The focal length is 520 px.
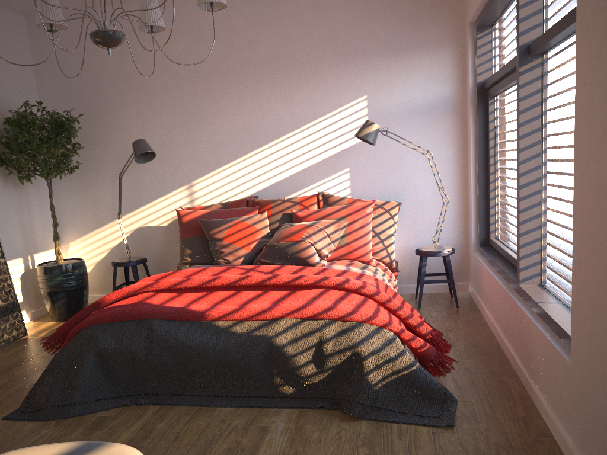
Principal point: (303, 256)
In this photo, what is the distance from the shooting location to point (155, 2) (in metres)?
3.06

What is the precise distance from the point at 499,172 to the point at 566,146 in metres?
1.67

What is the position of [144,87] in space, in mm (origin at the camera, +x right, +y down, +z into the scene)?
(-1545, -1641, 5094)

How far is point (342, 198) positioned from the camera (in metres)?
4.74

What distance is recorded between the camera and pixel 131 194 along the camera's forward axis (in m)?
5.32

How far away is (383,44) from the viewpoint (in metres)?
4.67

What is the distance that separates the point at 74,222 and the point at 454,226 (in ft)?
12.6

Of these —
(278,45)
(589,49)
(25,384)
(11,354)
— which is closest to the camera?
(589,49)

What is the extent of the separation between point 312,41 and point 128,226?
257cm

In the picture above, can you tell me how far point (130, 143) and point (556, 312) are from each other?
421cm

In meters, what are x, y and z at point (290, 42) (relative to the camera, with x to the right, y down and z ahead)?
(-0.12, -1.96, 4.80)

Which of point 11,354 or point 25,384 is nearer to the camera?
point 25,384

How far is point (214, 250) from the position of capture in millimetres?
4356

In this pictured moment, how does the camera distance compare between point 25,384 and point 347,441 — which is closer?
point 347,441

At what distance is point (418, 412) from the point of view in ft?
8.61

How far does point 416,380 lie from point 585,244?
1119 mm

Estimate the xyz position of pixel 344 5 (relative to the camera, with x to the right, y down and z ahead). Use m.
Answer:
(0.37, -2.23, 4.67)

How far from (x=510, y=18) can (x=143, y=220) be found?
3.74 metres

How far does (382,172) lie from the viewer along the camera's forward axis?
4.88 m

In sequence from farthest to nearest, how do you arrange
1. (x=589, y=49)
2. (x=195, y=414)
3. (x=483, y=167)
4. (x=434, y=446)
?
(x=483, y=167) → (x=195, y=414) → (x=434, y=446) → (x=589, y=49)

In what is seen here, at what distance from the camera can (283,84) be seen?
4.88m

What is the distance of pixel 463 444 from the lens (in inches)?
92.9
